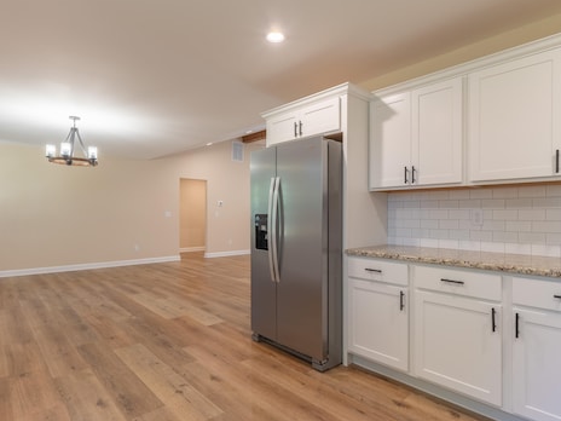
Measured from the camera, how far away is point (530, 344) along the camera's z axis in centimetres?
174

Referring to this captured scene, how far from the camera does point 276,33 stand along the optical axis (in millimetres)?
2337

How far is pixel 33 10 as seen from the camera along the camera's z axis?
2.11 metres

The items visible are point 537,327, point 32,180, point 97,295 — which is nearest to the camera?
point 537,327

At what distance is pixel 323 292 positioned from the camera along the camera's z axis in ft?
8.34

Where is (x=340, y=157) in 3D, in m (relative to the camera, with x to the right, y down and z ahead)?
(0.47, -0.41, 2.65)

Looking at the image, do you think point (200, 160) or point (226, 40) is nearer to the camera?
point (226, 40)

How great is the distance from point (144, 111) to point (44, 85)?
3.46 feet

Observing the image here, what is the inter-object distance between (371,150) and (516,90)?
1032 mm

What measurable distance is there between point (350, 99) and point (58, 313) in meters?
4.09

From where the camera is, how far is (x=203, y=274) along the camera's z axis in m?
6.64

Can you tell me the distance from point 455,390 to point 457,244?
102 cm

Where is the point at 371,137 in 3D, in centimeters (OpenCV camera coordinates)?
(75, -60, 276)

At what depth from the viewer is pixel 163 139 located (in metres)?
5.81

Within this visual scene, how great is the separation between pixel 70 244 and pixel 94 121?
140 inches

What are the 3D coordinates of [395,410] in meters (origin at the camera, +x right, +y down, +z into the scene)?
(0.71, 1.23, 2.02)

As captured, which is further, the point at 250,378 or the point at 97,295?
the point at 97,295

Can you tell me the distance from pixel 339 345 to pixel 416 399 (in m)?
0.67

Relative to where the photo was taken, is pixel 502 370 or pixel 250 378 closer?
pixel 502 370

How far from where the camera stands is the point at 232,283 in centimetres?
574

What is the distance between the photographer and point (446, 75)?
2.32 m

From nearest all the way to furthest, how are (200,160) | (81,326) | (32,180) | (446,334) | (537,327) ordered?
(537,327)
(446,334)
(81,326)
(32,180)
(200,160)

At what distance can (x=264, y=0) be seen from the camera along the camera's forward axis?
1991 millimetres
